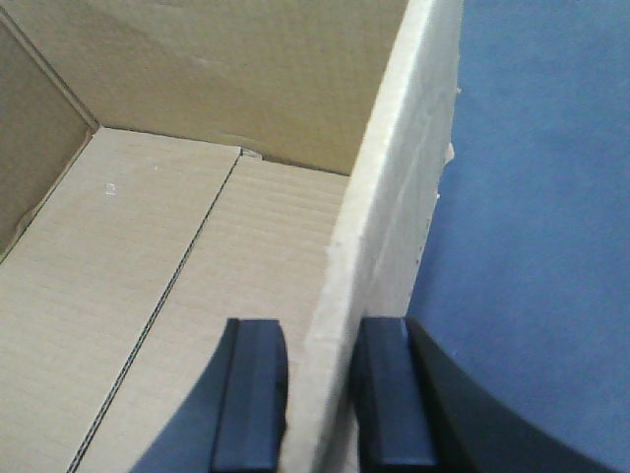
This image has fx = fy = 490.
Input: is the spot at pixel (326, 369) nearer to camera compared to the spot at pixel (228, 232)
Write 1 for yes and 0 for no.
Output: 1
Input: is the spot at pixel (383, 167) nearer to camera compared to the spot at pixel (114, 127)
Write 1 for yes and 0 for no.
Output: 1
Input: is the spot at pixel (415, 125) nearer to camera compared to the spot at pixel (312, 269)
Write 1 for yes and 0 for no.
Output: 1
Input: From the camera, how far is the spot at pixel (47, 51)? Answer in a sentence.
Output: That's 33.6 cm.
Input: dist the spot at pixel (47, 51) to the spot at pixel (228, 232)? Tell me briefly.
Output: 17.6 cm or so.
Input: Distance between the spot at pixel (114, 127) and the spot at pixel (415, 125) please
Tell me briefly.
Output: Roughly 34.6 cm.
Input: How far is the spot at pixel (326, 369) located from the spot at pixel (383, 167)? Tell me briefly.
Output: Roughly 3.8 cm.
